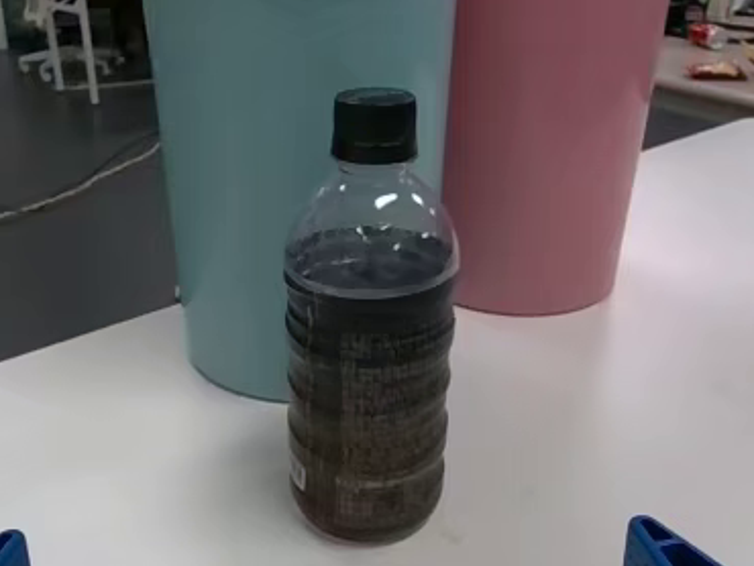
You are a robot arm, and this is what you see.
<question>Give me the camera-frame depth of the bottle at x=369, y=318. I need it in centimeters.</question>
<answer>About 29.0 cm.</answer>
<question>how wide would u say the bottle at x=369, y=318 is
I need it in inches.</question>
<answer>About 2.5 in.</answer>
